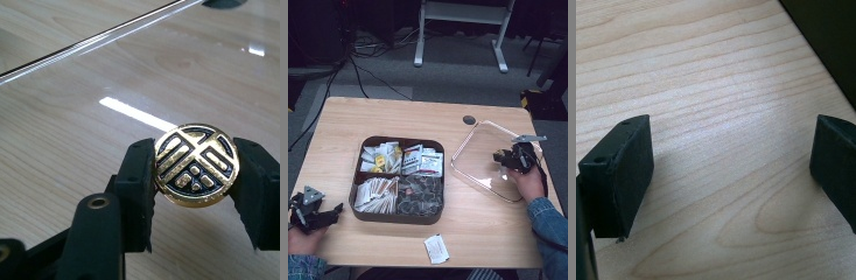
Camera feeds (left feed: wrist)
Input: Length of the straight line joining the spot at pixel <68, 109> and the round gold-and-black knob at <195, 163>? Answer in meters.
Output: About 0.121 m.
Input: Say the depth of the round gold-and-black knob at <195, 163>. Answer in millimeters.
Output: It's roughly 90 mm from the lens.
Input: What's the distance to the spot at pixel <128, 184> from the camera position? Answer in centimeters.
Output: I'd say 7.3 cm.
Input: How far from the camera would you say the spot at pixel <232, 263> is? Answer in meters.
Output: Roughly 0.119 m.
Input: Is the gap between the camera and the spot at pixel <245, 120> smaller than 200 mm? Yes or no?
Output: Yes
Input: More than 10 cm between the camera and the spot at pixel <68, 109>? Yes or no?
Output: Yes
